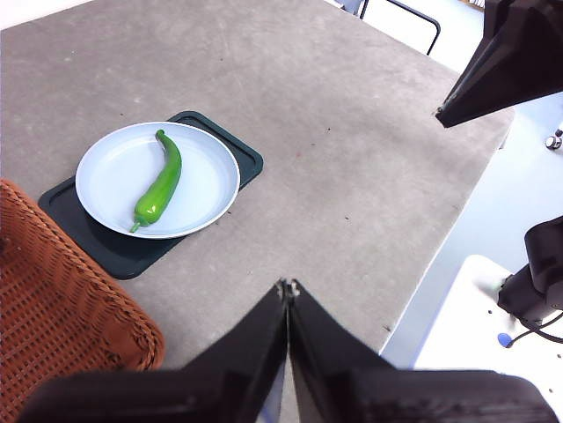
What's farther from the viewpoint: point (48, 223) or point (262, 203)?
Point (262, 203).

Can you tell how far point (3, 307) is from the camera?
40.7cm.

Tell me how far it is between point (87, 202) and the plate located at (212, 189).
15.4cm.

What is the direct line distance between point (48, 223) and point (46, 30)?
47.2cm.

Straight-line distance, point (515, 352) to point (398, 133)?
38.9cm.

Where along the depth axis is the plate located at (212, 189), counting from the camera?
55.1cm.

